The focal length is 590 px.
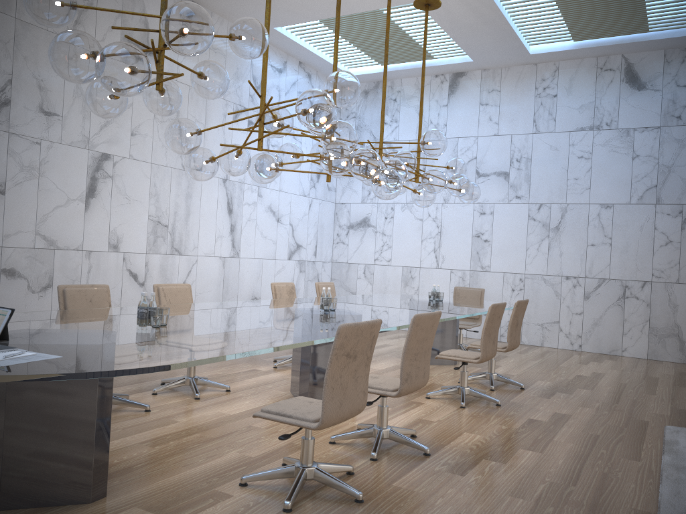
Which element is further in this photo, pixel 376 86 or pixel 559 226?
pixel 376 86

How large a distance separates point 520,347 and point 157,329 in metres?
7.73

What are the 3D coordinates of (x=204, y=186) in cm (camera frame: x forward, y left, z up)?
(912, 212, 109)

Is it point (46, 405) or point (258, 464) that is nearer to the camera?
point (46, 405)

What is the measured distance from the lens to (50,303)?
6.99 meters

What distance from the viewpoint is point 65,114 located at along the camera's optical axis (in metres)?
7.05

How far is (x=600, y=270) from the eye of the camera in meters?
9.93

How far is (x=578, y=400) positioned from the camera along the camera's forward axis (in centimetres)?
618

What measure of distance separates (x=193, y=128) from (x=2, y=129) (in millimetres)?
3176

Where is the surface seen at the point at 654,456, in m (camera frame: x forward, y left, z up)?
(4.42, -2.32, -1.48)

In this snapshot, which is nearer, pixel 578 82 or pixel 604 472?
pixel 604 472

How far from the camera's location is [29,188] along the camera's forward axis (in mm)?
6703

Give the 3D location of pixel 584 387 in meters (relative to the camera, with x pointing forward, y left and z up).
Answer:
(6.89, -2.80, -1.52)

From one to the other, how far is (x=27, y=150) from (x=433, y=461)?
5551 millimetres

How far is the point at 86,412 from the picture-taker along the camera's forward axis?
120 inches

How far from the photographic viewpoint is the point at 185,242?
8842 millimetres

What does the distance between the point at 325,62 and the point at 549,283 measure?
226 inches

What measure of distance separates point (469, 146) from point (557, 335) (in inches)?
149

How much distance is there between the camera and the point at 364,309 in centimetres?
599

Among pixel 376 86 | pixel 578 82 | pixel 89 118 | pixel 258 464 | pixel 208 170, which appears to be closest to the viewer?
pixel 258 464

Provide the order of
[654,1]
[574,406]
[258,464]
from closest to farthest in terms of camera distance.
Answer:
[258,464] < [574,406] < [654,1]

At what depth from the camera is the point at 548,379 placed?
730cm

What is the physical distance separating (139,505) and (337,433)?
1.78 meters
